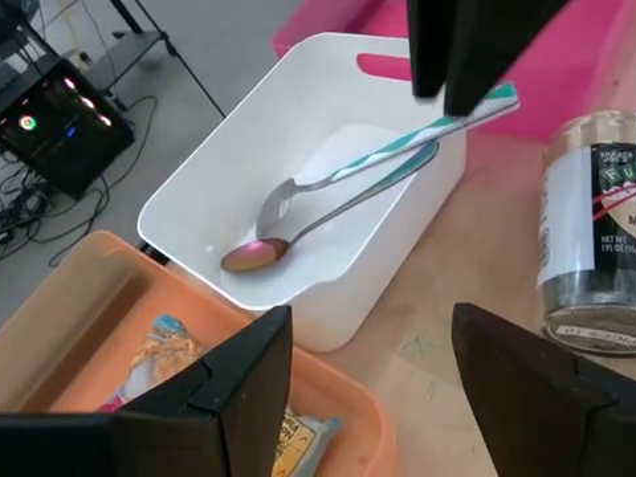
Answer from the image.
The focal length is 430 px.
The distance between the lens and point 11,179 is 243.3 cm.
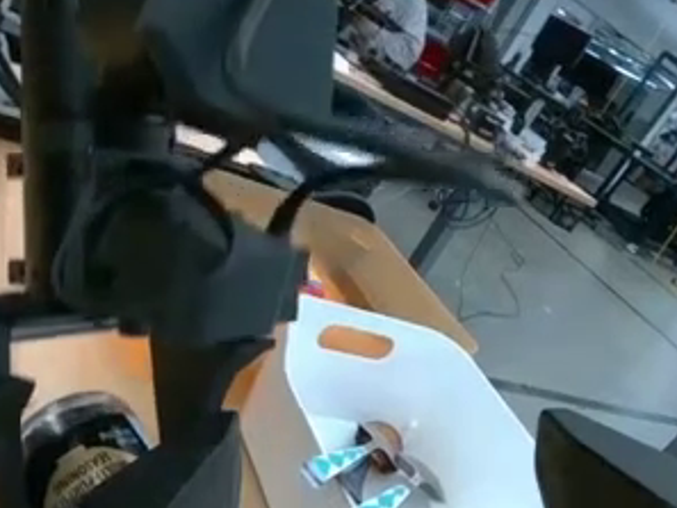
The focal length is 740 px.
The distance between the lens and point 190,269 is 23.6 cm.
